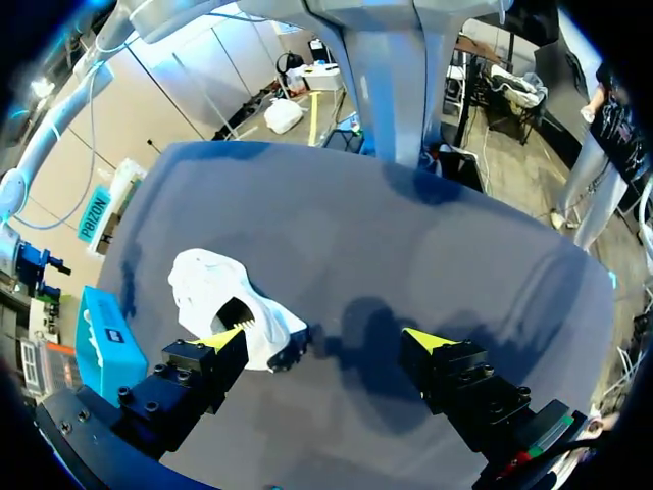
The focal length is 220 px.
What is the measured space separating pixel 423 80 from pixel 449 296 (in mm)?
568

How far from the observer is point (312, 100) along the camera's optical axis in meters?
1.824

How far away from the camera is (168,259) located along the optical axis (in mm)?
434

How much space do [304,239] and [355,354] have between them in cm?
19.7

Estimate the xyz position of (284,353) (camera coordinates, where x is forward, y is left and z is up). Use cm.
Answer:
(24.6, 5.1, -13.0)

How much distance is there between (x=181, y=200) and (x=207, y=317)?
17.21 inches

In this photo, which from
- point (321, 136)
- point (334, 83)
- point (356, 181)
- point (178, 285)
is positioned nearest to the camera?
point (178, 285)

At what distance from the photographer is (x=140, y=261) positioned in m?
0.476

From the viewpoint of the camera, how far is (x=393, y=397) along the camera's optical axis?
0.768 ft

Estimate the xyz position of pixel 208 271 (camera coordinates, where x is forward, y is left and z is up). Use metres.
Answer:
(0.280, 0.168, -0.031)

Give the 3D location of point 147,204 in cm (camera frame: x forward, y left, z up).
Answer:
(57.7, 64.6, 16.5)

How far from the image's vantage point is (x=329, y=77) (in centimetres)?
164.2

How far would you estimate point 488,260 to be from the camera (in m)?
0.263

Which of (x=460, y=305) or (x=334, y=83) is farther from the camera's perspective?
(x=334, y=83)

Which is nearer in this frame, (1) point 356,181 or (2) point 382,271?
(2) point 382,271

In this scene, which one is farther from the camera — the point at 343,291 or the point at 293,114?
the point at 293,114

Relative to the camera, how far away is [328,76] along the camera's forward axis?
163.5cm

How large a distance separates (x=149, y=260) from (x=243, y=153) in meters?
0.400

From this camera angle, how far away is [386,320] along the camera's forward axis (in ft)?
0.912

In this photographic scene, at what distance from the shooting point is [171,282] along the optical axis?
0.279m

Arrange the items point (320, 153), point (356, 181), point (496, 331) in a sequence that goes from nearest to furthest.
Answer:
point (496, 331)
point (356, 181)
point (320, 153)

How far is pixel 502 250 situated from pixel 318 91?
239.0 cm
